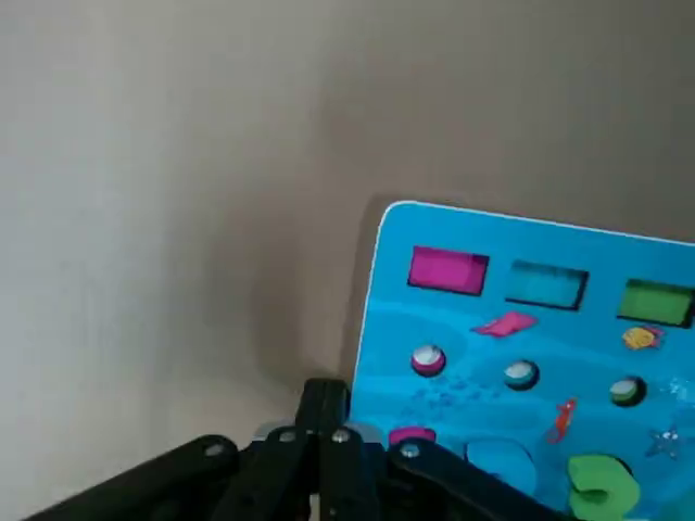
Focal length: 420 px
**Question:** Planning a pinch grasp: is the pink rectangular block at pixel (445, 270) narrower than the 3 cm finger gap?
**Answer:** yes

